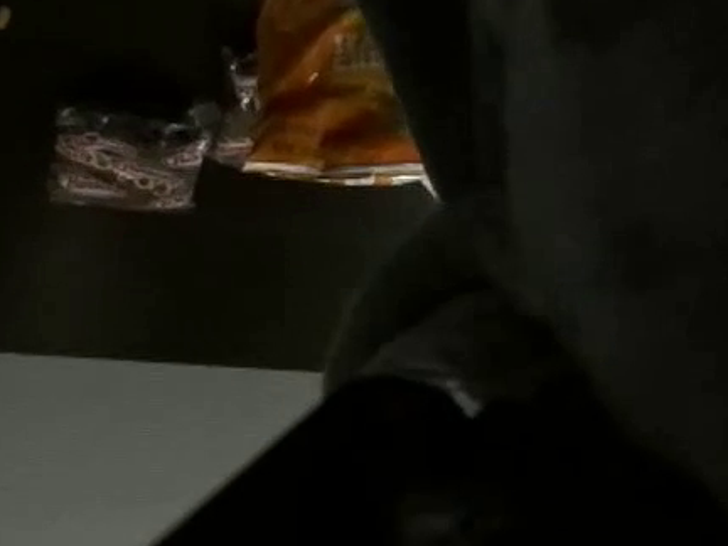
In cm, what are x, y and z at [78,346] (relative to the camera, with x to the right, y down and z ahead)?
(-19.7, 5.0, 88.0)

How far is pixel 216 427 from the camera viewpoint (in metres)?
1.235

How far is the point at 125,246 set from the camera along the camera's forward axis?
786 millimetres

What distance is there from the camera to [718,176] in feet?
0.284

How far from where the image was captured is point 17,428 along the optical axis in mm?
1212

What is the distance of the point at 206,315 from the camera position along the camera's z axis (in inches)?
33.89

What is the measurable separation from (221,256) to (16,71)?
0.199 meters

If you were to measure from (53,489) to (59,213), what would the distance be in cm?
51.2

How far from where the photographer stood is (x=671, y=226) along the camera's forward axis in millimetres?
91

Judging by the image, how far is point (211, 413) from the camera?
123.9 cm

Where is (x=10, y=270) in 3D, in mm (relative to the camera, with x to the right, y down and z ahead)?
(-221, -3, 798)

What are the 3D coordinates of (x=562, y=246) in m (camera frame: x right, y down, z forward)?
(0.016, -0.002, 0.101)

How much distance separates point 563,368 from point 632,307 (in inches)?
0.88

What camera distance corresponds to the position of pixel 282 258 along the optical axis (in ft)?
2.656

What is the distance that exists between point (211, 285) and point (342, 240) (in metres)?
0.098

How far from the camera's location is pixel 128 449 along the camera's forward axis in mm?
1218
